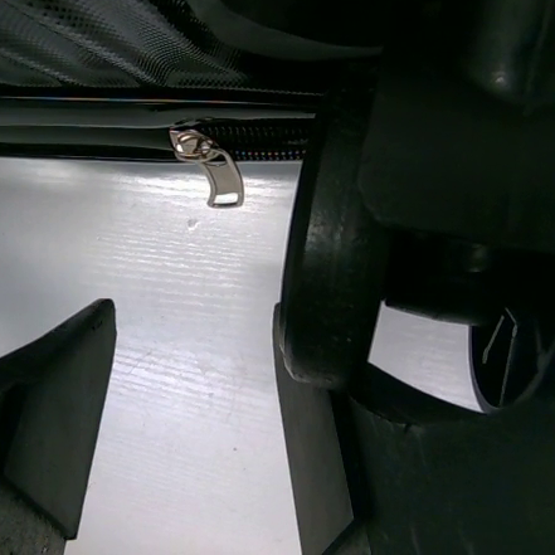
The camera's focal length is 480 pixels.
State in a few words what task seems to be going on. Pulling a bag's zipper
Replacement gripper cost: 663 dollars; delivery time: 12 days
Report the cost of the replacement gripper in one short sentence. The replacement gripper costs 663 dollars.
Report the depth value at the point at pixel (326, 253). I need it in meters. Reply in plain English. The distance between the lens and the point at pixel (326, 253) is 0.069 m.
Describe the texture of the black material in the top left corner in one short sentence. It has a fine, mesh-like woven texture.
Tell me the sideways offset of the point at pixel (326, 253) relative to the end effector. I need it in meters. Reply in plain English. The side offset from the fingertips to the point at pixel (326, 253) works out to 0.022 m to the right.
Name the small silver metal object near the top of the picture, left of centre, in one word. Zipper
